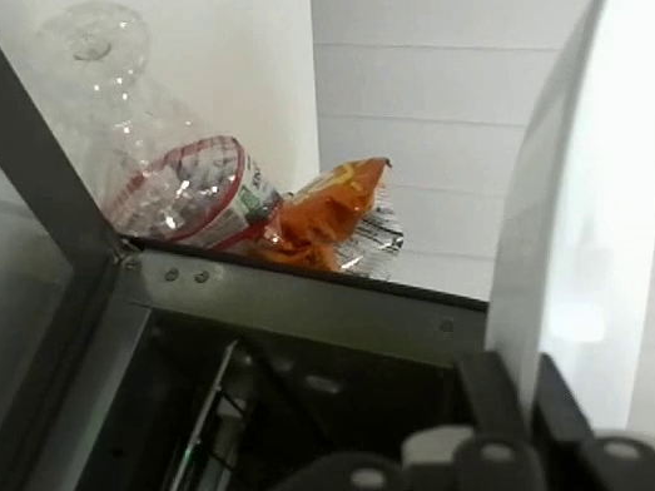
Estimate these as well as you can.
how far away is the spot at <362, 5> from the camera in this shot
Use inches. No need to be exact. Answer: 40 in
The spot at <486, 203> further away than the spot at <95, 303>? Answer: yes
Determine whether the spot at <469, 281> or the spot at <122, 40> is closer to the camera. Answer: the spot at <122, 40>
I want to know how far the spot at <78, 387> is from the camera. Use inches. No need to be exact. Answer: 15 in
